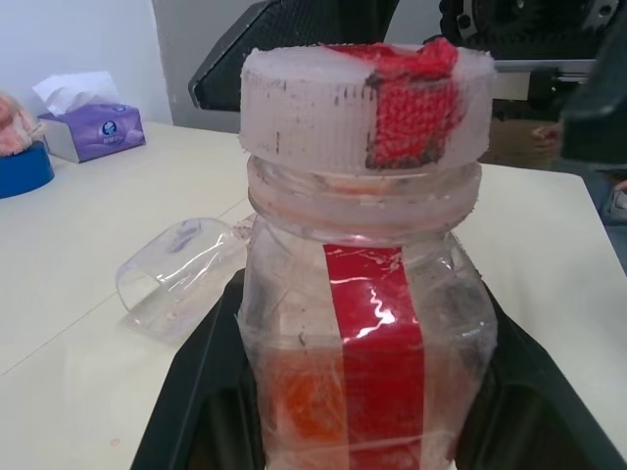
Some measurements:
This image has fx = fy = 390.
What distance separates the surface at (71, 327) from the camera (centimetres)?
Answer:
About 28.0 cm
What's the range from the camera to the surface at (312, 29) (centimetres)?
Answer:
About 8.4 cm
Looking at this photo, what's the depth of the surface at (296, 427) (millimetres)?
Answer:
About 62 mm
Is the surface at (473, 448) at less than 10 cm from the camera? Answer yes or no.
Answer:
Yes
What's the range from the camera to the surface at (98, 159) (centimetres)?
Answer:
About 61.8 cm
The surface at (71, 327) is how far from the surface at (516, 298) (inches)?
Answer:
About 13.2 in
